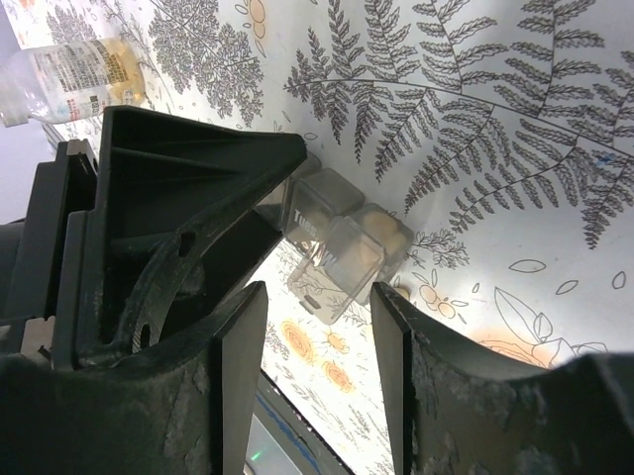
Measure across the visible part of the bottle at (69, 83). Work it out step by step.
Physical size ≈ 5.1 cm
Edge pixels: (64, 45), (75, 120)
Apparent size = √((75 - 64)² + (120 - 45)²) = 76 px
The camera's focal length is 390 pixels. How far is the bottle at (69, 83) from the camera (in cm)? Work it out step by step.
Depth = focal length · physical size / apparent size = 390 · 5.1 / 76 = 26.2 cm
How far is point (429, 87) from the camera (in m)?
0.131
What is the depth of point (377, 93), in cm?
14.7
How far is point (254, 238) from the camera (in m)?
0.199
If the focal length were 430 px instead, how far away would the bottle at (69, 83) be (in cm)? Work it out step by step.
Depth = focal length · physical size / apparent size = 430 · 5.1 / 76 = 28.9 cm
